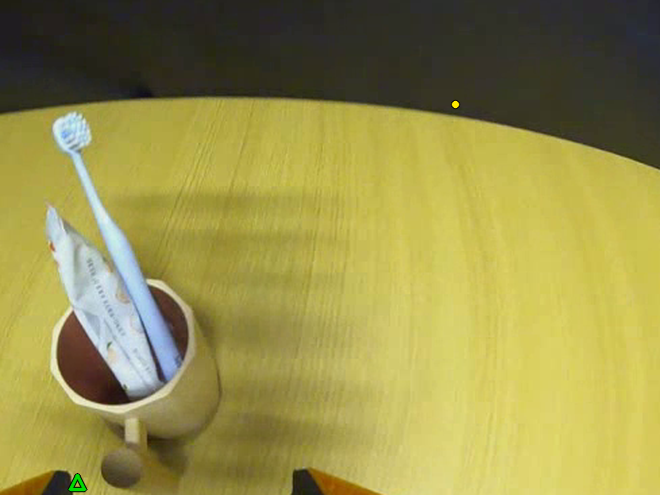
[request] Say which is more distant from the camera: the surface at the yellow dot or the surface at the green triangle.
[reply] the surface at the yellow dot
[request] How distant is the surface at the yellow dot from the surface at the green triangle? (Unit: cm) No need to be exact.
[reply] 54 centimetres
